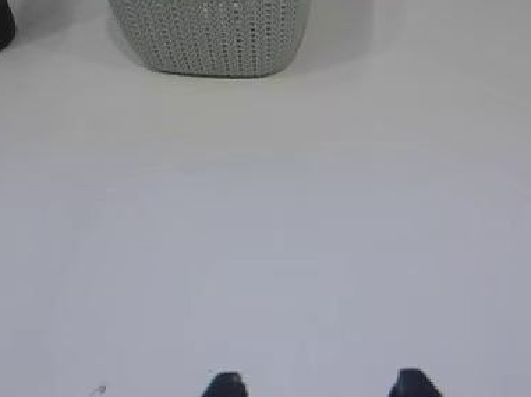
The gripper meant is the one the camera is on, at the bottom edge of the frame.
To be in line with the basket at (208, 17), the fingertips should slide 6.5cm left.
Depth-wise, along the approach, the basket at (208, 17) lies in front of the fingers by 39.6cm.
